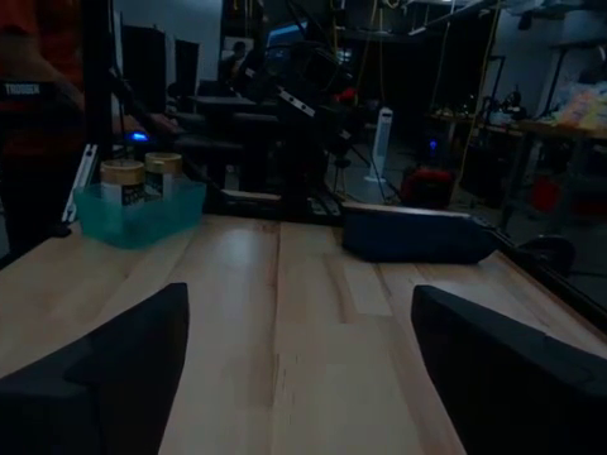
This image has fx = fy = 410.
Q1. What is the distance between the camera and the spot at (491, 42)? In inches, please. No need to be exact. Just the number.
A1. 199

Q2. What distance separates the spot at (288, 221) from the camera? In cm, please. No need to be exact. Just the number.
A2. 76

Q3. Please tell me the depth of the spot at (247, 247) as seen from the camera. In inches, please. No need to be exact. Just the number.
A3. 25

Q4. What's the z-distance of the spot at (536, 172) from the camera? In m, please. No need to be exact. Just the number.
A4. 3.24

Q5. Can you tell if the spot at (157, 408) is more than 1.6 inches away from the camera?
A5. yep

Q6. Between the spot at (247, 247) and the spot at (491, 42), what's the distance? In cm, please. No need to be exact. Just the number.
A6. 548

